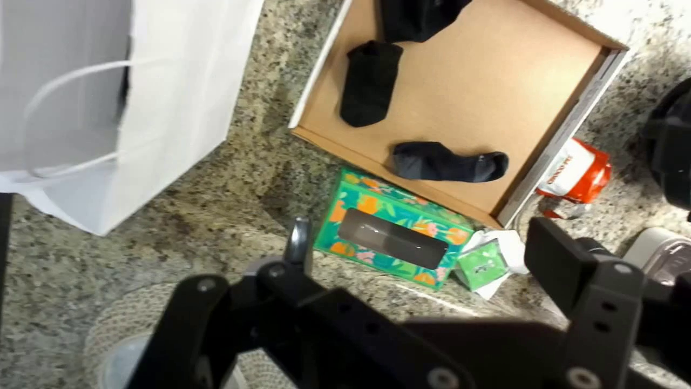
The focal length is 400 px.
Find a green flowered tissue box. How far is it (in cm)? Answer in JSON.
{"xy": [385, 226], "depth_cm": 61.9}
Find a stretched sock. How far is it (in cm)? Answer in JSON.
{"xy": [375, 55], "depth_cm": 58.5}
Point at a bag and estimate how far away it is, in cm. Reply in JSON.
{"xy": [157, 65], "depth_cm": 33.3}
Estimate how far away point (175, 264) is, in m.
0.610
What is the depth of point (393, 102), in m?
0.633
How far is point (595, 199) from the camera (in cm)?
70.3
